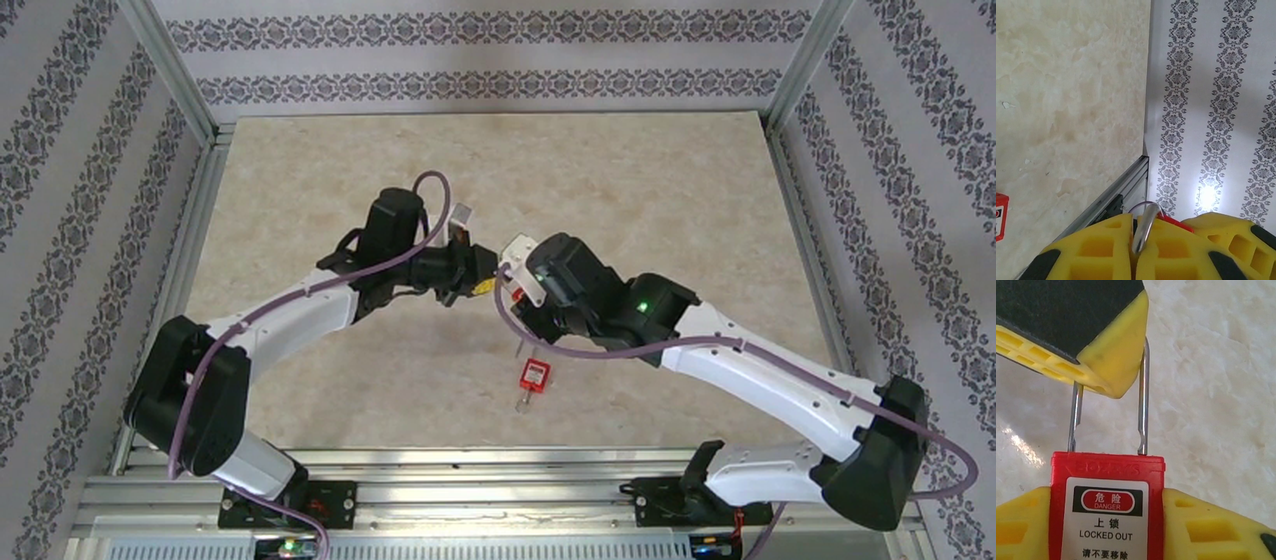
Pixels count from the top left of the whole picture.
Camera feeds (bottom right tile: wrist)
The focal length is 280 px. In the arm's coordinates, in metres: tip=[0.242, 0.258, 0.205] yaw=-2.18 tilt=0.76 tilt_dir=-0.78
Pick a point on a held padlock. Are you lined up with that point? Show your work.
Held padlock: pixel (1107, 531)
Where the gripper would land, going straight down: (1099, 505)
Error right in the picture: about 0.001 m
Error up in the picture: about -0.007 m
Picture right, in the arm's axes = (cos(yaw), sin(yaw)) = (cos(-2.18), sin(-2.18)) = (-0.572, -0.820)
Picture up, in the arm's axes = (-sin(yaw), cos(yaw)) = (0.820, -0.572)
Move = error right * picture right + error up * picture up = 0.001 * (-0.572, -0.820) + (-0.007) * (0.820, -0.572) = (-0.006, 0.003) m
Target = tip + move = (0.242, 0.258) + (-0.006, 0.003) = (0.236, 0.261) m
Length of the move = sqrt((-0.006)^2 + 0.003^2) = 0.007 m
Lined up (within 0.02 m)? 0.007 < 0.02, so yes
